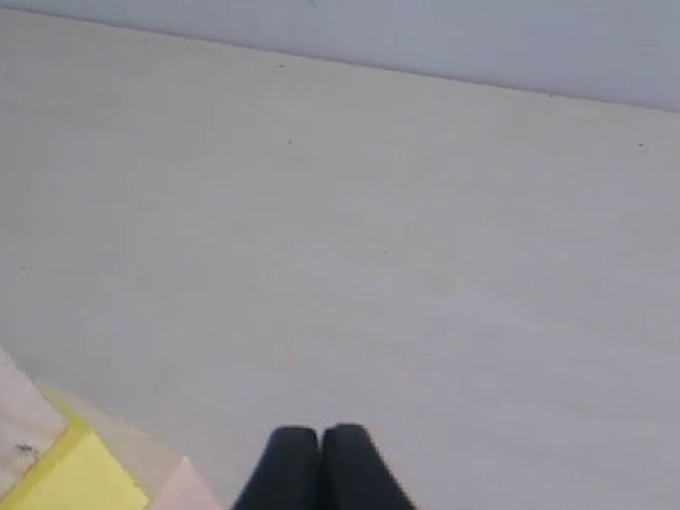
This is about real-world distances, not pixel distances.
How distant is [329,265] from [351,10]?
0.180 metres

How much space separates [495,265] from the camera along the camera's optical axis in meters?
0.442

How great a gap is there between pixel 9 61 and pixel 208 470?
0.393 m

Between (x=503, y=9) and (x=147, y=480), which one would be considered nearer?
(x=147, y=480)

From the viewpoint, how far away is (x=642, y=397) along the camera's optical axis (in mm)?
384

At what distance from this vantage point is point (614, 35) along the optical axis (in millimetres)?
471

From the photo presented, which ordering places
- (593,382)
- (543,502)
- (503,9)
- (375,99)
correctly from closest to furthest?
(543,502), (593,382), (503,9), (375,99)

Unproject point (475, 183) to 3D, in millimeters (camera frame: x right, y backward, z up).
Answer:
(78, -480, 42)

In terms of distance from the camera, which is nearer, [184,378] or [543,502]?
[543,502]

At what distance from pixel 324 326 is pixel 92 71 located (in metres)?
0.298

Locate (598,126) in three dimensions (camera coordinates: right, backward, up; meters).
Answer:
(0.152, -0.494, 0.076)

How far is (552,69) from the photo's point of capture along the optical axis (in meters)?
0.506

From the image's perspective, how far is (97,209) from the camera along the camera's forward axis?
0.512m

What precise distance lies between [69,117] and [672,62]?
0.389 meters

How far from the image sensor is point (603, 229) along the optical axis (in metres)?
0.447

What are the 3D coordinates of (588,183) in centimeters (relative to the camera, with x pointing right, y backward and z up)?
(13.9, -46.8, 4.0)

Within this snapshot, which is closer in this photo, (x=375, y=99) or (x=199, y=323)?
(x=199, y=323)

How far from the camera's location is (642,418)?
37.8 cm

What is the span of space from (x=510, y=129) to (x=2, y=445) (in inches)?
14.19

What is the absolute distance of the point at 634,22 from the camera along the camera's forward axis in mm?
459

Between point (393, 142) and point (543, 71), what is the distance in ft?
0.329

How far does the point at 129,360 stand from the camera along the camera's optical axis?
437 mm

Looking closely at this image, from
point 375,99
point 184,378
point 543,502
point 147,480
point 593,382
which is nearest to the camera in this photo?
point 147,480
